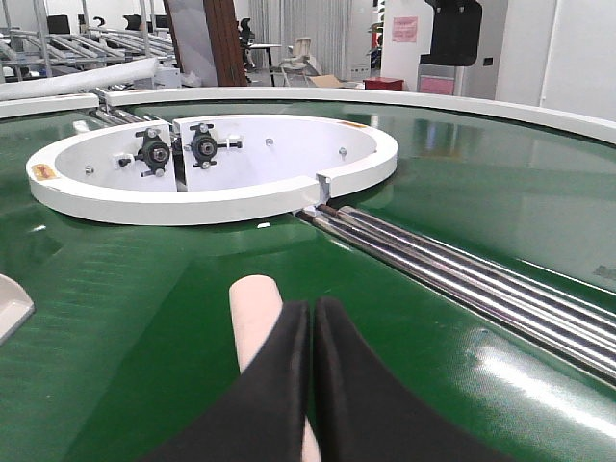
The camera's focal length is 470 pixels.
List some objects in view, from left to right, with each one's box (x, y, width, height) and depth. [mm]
- white plastic part: [0, 274, 35, 71], 440 mm
- white plastic part: [0, 58, 158, 43], 1819 mm
- white plastic part: [0, 93, 99, 26], 1306 mm
- white plastic part: [26, 116, 372, 109], 1154 mm
- white plastic part: [106, 87, 510, 56], 1070 mm
- white plastic part: [229, 275, 92, 187], 347 mm
- metal rod: [302, 214, 314, 169], 383 mm

